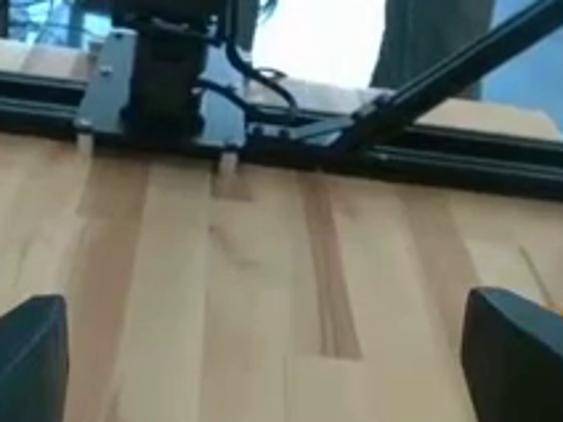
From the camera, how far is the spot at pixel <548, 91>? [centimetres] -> The depth is 289.6 centimetres.
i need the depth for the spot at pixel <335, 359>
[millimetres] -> Approximately 478 millimetres.
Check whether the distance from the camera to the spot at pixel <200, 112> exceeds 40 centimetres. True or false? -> true
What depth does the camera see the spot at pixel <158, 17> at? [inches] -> Looks like 23.8 inches.
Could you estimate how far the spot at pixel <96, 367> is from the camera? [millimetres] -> The spot at pixel <96, 367> sits about 435 millimetres away.
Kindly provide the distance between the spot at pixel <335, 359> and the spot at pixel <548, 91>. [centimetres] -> Roughly 260.0 centimetres in a straight line.
